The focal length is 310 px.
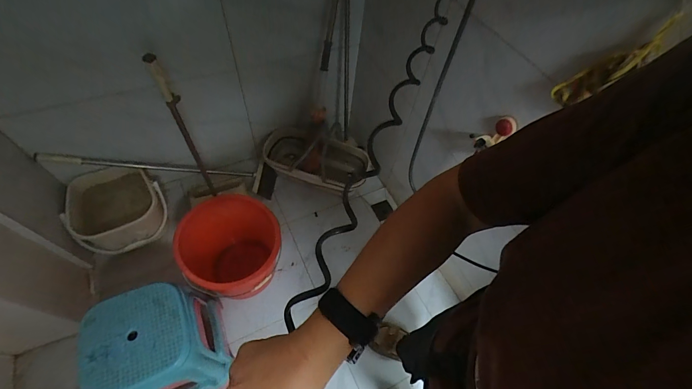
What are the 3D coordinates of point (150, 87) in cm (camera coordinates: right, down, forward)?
(-67.9, -37.0, 107.4)

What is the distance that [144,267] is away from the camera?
1.315 m

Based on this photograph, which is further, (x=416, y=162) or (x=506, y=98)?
(x=416, y=162)

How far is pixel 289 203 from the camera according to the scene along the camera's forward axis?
152.8 cm

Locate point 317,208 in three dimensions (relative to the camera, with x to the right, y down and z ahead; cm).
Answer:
(-14.3, 6.9, 155.5)

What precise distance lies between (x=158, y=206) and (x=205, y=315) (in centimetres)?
50.6

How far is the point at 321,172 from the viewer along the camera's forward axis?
1616mm

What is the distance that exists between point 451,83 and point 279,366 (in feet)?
2.736

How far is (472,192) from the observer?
30.5cm

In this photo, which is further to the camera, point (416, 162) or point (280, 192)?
point (280, 192)

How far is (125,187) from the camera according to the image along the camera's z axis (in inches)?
51.93

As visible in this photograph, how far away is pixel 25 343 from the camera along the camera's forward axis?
105.2cm

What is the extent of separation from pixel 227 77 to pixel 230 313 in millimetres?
954

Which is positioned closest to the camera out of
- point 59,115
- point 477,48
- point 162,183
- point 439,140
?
point 477,48

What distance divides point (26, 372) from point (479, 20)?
1756 mm

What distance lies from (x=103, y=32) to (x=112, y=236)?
0.728 meters

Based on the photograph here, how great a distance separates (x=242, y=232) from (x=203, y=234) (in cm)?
14.2

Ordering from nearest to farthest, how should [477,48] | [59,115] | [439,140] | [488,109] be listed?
[477,48] → [488,109] → [439,140] → [59,115]

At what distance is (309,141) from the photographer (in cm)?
160.0

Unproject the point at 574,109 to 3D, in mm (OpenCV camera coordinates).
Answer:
(194, -73, 263)

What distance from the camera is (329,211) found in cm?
153.0

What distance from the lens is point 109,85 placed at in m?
1.038

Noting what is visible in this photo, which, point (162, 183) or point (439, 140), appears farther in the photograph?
point (162, 183)
